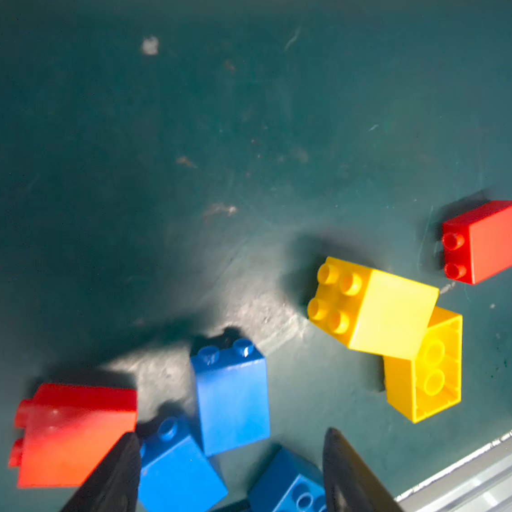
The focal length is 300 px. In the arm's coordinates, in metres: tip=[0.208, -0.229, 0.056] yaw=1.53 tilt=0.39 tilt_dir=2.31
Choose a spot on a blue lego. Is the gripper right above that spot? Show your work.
Blue lego: at (231, 370)
Spot straight below the gripper: (205, 372)
Gap right in the picture ≈ 0.012 m
Gap up in the picture ≈ -0.001 m
Picture right, in the arm's axes = (cos(yaw), sin(yaw)) = (cos(1.53), sin(1.53)) = (0.041, 0.999)
Picture up, in the arm's axes = (-sin(yaw), cos(yaw)) = (-0.999, 0.041)
Move = gap right × picture right + gap up × picture up = 0.012 × (0.041, 0.999) + (-0.001) × (-0.999, 0.041) = (0.001, 0.012) m
Target = tip + move = (0.208, -0.229) + (0.001, 0.012) = (0.209, -0.217) m
Distance to move = √(0.001² + 0.012²) = 0.012 m
Lined up (within 0.02 m)? 0.012 < 0.02, so yes
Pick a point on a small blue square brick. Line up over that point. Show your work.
Small blue square brick: at (180, 481)
Spot straight below the gripper: (205, 372)
Gap right in the picture ≈ -0.011 m
Gap up in the picture ≈ -0.049 m
Picture right, in the arm's axes = (cos(yaw), sin(yaw)) = (cos(1.53), sin(1.53)) = (0.041, 0.999)
Picture up, in the arm's axes = (-sin(yaw), cos(yaw)) = (-0.999, 0.041)
Move = gap right × picture right + gap up × picture up = -0.011 × (0.041, 0.999) + (-0.049) × (-0.999, 0.041) = (0.049, -0.013) m
Target = tip + move = (0.208, -0.229) + (0.049, -0.013) = (0.257, -0.242) m
Distance to move = √(0.049² + (-0.013)²) = 0.051 m
Lined up already (within 0.02 m)? 0.051 ≥ 0.02, so no
